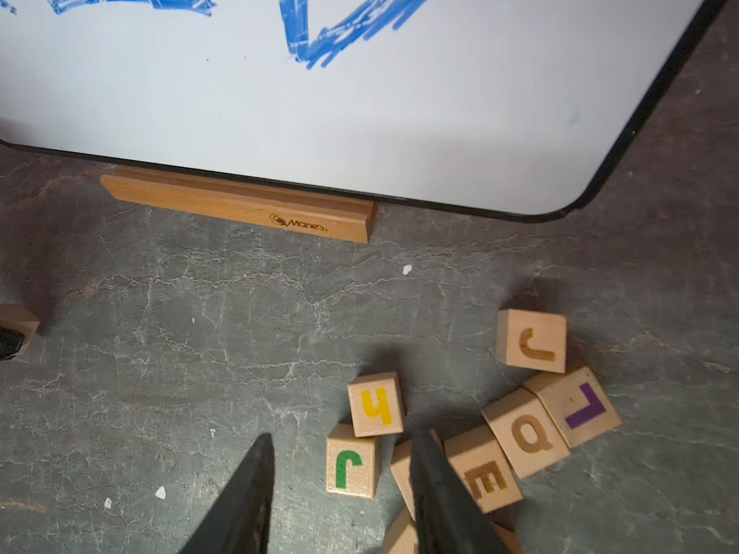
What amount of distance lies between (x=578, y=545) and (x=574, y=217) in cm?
18.0

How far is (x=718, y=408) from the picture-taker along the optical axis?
0.696ft

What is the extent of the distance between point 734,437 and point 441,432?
15.4 cm

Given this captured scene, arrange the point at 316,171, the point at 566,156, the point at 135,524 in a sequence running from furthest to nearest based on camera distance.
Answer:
the point at 135,524
the point at 316,171
the point at 566,156

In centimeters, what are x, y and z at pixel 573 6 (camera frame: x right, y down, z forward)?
(6.2, -7.8, 10.8)

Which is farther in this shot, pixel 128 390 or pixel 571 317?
pixel 128 390

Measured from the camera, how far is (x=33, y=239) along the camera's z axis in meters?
0.29

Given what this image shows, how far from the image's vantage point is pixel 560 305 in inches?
8.97

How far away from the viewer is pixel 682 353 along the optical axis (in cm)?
21.7

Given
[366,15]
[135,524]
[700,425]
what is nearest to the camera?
[366,15]

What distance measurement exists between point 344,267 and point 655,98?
178 millimetres

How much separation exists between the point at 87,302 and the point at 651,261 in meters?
0.42

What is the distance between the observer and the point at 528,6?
0.11 m

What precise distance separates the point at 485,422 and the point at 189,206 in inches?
9.07

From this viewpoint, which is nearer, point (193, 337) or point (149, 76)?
point (149, 76)

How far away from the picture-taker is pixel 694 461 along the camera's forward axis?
211 mm

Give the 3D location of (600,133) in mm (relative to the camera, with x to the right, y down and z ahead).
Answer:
(88, -52, 139)

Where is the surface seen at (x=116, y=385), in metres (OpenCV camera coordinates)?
(-0.207, 0.083, 0.266)

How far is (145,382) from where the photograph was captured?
26.3cm

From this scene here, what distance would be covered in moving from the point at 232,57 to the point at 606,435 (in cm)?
27.6

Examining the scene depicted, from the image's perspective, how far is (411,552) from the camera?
0.649 ft

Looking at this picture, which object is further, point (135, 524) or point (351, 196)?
point (135, 524)

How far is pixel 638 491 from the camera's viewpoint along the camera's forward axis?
213 millimetres
